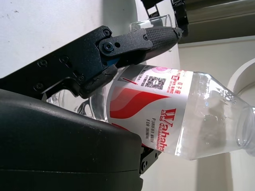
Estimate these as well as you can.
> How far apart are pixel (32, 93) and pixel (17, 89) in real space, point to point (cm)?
0.7 centimeters.
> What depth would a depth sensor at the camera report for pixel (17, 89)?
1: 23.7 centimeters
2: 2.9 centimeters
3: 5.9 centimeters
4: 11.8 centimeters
3
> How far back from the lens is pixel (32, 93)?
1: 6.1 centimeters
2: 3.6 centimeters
1
